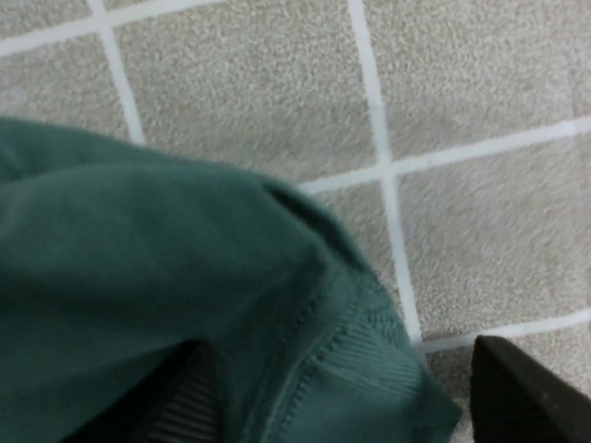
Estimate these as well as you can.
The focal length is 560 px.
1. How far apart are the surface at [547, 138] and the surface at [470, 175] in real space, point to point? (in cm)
1.7 cm
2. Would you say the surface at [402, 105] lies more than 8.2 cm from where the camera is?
Yes
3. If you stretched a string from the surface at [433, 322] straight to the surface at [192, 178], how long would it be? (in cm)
5.7 cm
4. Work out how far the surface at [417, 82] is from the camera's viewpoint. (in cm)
10.9 cm
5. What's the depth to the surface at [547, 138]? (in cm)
11.0 cm
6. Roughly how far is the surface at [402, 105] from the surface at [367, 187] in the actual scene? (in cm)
1.8 cm
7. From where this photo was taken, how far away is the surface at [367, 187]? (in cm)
11.2 cm
